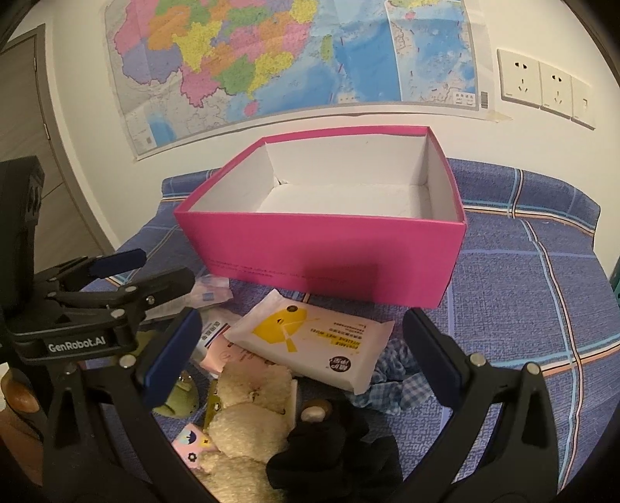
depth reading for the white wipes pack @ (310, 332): 19.3 centimetres
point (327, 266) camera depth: 21.1 centimetres
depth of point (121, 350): 7.6 centimetres
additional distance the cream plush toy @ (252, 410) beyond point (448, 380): 5.9 centimetres
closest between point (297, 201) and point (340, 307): Point (340, 307)
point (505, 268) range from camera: 20.6 centimetres
